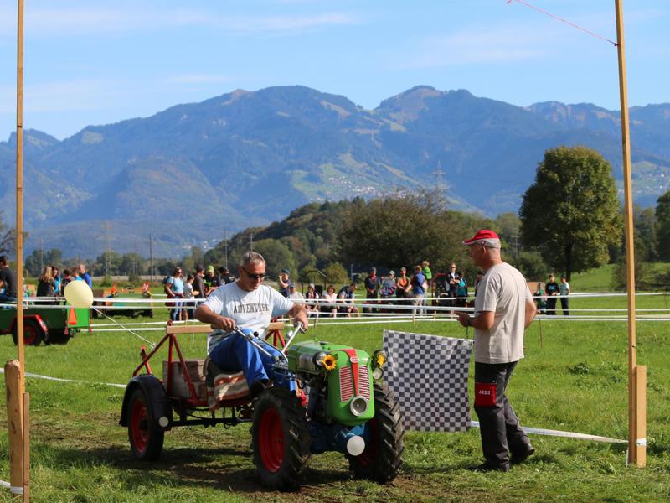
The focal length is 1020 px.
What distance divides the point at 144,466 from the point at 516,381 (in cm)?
708

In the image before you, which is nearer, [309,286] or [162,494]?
[162,494]

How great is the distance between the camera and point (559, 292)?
32.5 meters

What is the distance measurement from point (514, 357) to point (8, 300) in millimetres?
18131

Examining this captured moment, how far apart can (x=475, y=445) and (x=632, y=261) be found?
7.71 feet

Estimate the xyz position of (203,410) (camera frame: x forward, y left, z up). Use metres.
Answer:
(9.34, 1.20, -1.45)

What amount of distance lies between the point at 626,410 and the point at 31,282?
67613 mm

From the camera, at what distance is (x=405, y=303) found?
32.9m

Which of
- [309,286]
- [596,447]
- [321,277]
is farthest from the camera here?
[321,277]

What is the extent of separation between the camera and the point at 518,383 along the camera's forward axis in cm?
1442

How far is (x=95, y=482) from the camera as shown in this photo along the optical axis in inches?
324

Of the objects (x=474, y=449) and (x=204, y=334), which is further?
(x=204, y=334)

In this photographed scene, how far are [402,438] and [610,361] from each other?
9702mm

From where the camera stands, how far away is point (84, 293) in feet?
34.7

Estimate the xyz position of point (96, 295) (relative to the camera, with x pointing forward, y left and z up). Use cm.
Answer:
(3440, 799, -148)

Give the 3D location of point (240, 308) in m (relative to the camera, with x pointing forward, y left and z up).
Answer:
(9.02, 0.83, -0.51)

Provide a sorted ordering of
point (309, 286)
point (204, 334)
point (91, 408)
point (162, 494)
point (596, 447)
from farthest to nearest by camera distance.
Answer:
point (309, 286) > point (204, 334) > point (91, 408) > point (596, 447) > point (162, 494)

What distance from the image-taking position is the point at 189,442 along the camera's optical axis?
10256 mm

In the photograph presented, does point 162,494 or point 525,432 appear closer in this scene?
point 162,494

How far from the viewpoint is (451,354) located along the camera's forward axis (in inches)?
373

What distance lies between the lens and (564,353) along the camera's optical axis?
1891cm

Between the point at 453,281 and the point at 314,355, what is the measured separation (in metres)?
26.0

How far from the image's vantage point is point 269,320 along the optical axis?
9212 millimetres
